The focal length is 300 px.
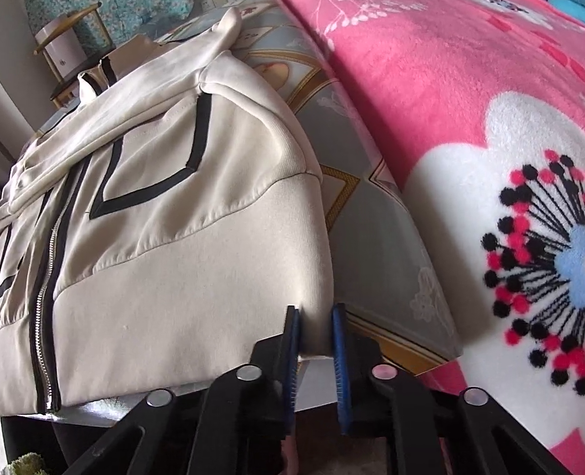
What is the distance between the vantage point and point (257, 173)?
17.2cm

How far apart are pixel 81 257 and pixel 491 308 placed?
27.3 centimetres

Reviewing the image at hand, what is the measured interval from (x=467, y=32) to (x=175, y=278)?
13.44 inches

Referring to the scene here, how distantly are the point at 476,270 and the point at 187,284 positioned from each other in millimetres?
157

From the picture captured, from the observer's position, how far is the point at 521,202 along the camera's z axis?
4.85 inches

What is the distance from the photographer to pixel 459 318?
14.3cm

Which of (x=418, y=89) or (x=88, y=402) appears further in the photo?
(x=418, y=89)

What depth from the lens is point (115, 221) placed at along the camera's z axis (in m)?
0.20

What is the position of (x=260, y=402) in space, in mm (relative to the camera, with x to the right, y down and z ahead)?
(-9, 43, 69)

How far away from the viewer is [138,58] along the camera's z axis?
37.4 centimetres

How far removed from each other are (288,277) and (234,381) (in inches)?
2.49

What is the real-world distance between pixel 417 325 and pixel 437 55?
0.686 ft

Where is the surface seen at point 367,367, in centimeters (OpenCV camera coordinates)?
(2.1, 3.8, 7.9)

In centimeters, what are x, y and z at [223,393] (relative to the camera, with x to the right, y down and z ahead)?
(-1.8, 4.0, 6.8)

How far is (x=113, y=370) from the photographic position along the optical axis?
5.50 inches

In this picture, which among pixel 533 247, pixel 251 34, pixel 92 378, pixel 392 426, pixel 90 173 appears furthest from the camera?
pixel 251 34

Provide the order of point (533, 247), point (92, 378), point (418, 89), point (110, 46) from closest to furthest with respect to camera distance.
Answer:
point (533, 247) → point (92, 378) → point (418, 89) → point (110, 46)

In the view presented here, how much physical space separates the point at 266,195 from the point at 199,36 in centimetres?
34.5

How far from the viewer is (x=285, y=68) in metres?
0.24

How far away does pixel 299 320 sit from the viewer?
0.363ft

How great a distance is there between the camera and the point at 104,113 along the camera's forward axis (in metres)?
0.31

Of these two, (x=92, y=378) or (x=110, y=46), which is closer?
(x=92, y=378)

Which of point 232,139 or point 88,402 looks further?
point 232,139
